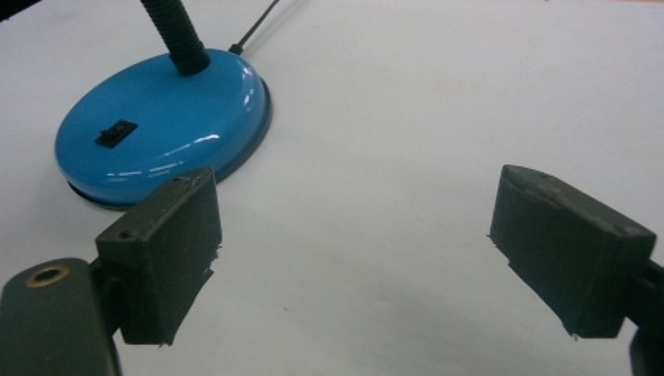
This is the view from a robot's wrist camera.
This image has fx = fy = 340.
Camera distance of the spot at pixel 259,163? Write numbers in words. -> twenty-one centimetres
Of the spot at pixel 110,284 and the black gooseneck @ 173,36, which one is farther from the camera? -> the black gooseneck @ 173,36
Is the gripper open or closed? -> Open
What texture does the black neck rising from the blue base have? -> It is ridged with closely spaced rings.
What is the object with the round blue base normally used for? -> Giving light
